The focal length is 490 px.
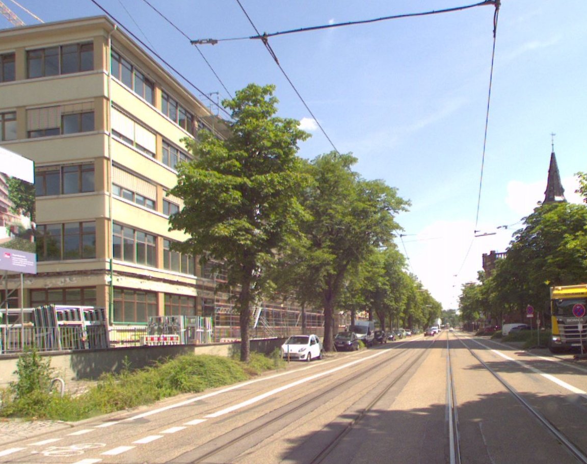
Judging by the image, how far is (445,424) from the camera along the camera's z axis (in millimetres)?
7156

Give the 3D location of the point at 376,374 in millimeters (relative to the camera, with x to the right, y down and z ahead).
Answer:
(2877, 4778, 16191)

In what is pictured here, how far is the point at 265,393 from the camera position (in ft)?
40.2

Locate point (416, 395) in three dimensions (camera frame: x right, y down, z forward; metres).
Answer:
(2.79, 3.61, 10.47)

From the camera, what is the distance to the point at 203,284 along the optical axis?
44.6m

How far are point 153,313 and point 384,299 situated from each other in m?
29.3

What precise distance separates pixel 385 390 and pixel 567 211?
1112 inches

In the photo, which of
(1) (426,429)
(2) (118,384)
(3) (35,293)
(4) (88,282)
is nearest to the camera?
(1) (426,429)

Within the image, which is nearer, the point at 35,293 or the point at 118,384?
the point at 118,384

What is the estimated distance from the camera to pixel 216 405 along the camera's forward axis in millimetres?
10872

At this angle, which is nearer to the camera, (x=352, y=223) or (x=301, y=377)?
(x=301, y=377)

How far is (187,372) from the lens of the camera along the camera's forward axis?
573 inches

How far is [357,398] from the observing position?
10517mm

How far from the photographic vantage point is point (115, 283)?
3350 cm

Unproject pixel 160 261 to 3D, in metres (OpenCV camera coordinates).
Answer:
(-9.75, 2.40, 38.90)

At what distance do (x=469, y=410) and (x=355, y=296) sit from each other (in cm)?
3598

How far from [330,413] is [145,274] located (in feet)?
99.1

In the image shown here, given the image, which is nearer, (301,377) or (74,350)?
(301,377)

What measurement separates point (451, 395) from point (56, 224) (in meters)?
30.9

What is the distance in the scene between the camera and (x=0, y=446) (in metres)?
7.91

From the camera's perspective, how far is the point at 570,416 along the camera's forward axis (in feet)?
24.1

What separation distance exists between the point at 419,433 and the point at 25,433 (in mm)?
6938

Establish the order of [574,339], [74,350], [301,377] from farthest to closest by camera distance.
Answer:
[574,339] → [74,350] → [301,377]
